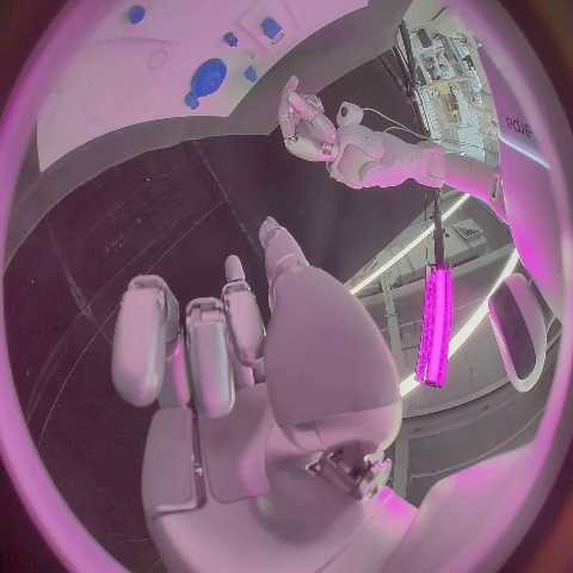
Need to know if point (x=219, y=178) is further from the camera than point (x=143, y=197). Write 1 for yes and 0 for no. 1
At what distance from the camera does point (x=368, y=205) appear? Looks like 1086 millimeters.
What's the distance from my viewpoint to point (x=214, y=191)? Approximately 847 millimeters.
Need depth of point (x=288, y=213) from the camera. Point (x=288, y=213) sits about 1058 millimeters away.
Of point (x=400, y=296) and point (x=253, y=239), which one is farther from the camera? That would be point (x=400, y=296).
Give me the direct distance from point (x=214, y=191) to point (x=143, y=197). That's roughly 406 millimeters.
